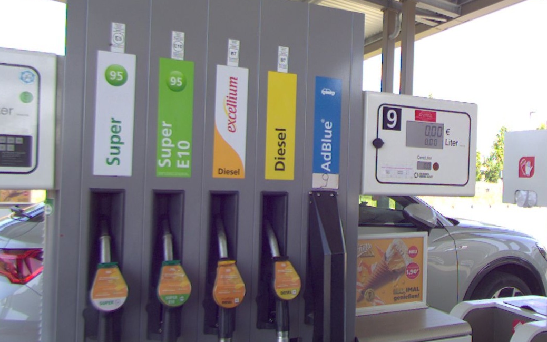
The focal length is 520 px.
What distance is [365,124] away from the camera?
63.7 inches

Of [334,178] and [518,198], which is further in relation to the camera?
[518,198]

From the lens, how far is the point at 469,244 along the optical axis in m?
3.69

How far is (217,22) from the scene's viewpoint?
58.0 inches

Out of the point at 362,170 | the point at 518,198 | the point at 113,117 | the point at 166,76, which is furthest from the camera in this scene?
the point at 518,198

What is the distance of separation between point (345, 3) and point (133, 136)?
2.74 ft

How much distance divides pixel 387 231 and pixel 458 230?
64cm

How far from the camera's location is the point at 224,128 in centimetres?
155

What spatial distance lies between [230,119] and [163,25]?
1.04ft

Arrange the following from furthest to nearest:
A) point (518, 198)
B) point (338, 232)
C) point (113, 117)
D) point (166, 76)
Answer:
point (338, 232), point (518, 198), point (166, 76), point (113, 117)

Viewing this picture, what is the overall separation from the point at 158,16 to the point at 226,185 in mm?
501

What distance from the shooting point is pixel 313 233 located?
332 centimetres

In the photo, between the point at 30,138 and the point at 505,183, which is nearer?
the point at 30,138

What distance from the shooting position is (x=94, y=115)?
1.46m

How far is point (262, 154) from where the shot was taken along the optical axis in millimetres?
1515

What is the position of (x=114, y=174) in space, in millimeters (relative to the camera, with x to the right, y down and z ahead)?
(-398, 8, 1371)

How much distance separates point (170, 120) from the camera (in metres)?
1.60

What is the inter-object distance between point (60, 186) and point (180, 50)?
50 cm

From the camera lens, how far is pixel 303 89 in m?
1.55

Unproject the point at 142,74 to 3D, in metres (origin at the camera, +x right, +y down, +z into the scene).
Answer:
(-0.38, -0.27, 1.56)

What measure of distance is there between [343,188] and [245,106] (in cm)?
40

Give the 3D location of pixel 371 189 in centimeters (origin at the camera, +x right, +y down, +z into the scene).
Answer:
(35, 7, 183)
